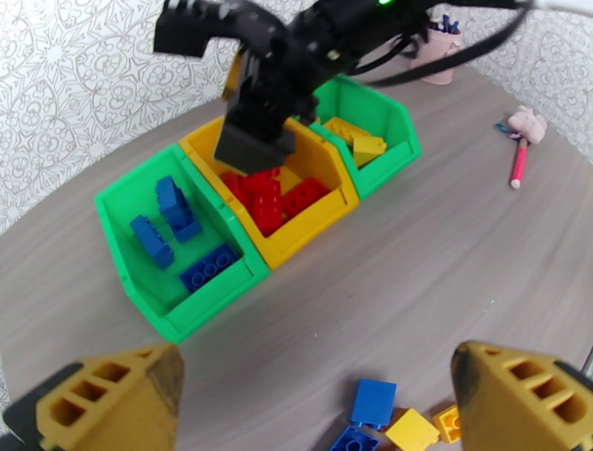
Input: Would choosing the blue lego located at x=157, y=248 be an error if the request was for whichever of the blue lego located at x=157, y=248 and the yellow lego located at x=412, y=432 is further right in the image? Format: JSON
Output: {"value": "yes"}
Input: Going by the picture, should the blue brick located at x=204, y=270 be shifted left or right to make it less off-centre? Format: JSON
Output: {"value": "right"}
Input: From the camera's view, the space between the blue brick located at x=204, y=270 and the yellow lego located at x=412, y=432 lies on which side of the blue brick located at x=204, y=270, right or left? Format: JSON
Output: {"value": "right"}
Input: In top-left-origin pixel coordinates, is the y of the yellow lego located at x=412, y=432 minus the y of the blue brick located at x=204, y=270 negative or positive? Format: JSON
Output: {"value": "positive"}
